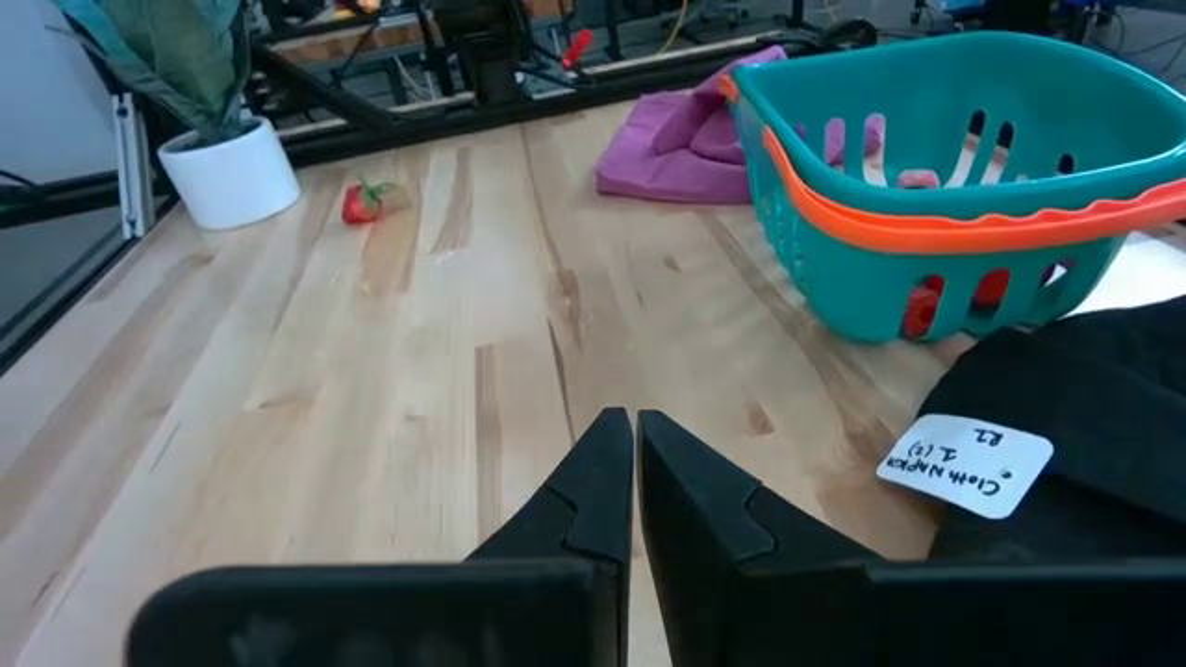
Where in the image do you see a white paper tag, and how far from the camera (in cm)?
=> (964, 465), 20.9 centimeters
